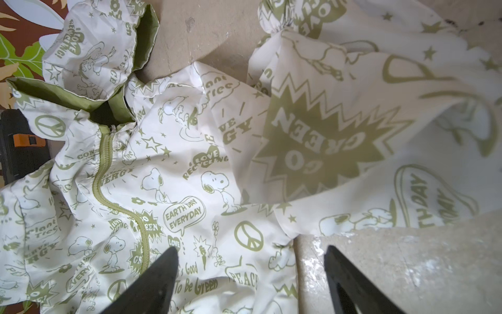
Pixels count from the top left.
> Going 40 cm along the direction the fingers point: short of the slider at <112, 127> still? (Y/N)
N.
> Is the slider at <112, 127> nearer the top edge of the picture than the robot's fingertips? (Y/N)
Y.
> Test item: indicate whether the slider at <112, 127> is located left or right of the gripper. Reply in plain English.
Relative to the end effector, the slider at <112, 127> falls on the left.
